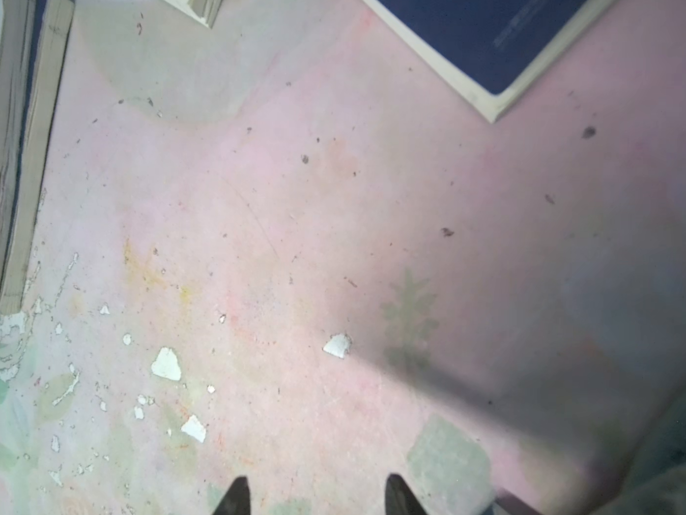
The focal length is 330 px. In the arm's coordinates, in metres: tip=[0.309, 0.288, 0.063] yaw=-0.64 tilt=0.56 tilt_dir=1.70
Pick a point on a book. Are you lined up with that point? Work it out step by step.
Book: at (486, 40)
Going straight down, the gripper lands at: (352, 415)
Offset right in the image ≈ 0.043 m
Offset up in the image ≈ 0.121 m
Image right, in the arm's axes = (cos(yaw), sin(yaw)) = (cos(-0.64), sin(-0.64)) = (0.802, -0.597)
Image up, in the arm's axes = (-sin(yaw), cos(yaw)) = (0.597, 0.802)
Move = offset right · image right + offset up · image up = 0.043 · (0.802, -0.597) + 0.121 · (0.597, 0.802) = (0.107, 0.071) m
Goal = tip + move = (0.309, 0.288) + (0.107, 0.071) = (0.416, 0.359) m
Length of the move = √(0.107² + 0.071²) = 0.128 m
Lined up (within 0.02 m)? 0.128 ≥ 0.02, so no
